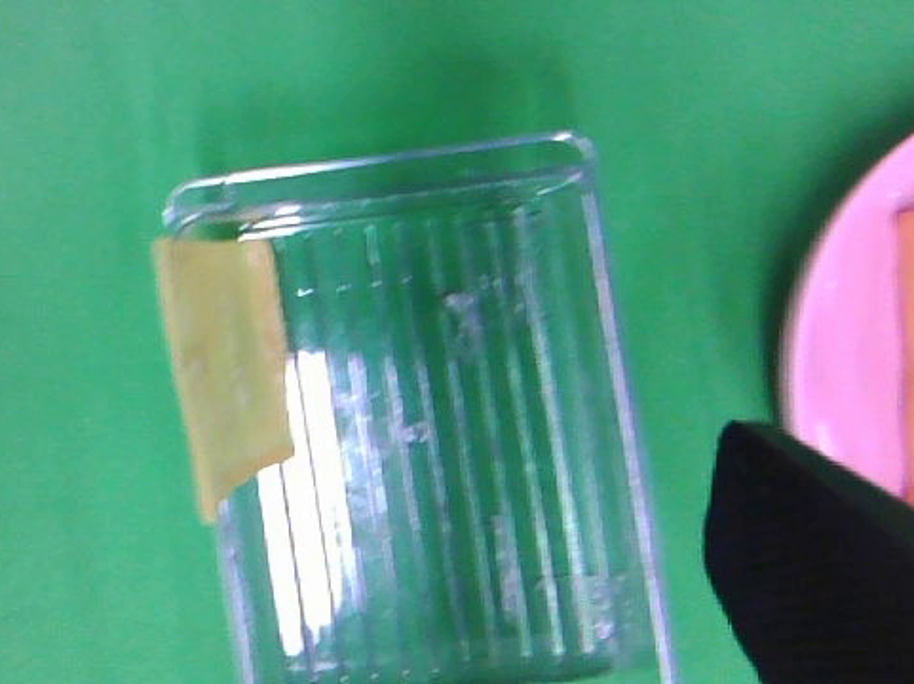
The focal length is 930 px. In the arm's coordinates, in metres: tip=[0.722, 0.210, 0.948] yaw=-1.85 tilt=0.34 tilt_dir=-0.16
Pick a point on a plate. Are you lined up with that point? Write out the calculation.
Plate: at (840, 373)
Going straight down, the gripper lands at: (345, 322)
Offset right in the picture ≈ 0.172 m
Offset up in the picture ≈ -0.014 m
Picture right, in the arm's axes = (cos(yaw), sin(yaw)) = (cos(-1.85), sin(-1.85)) = (-0.276, -0.961)
Picture up, in the arm's axes = (-sin(yaw), cos(yaw)) = (0.961, -0.276)
Move = offset right × picture right + offset up × picture up = 0.172 × (-0.276, -0.961) + (-0.014) × (0.961, -0.276) = (-0.061, -0.161) m
Goal = tip + move = (0.722, 0.210) + (-0.061, -0.161) = (0.661, 0.049) m
Length of the move = √((-0.061)² + (-0.161)²) = 0.172 m
Lined up (within 0.02 m)? 0.172 ≥ 0.02, so no
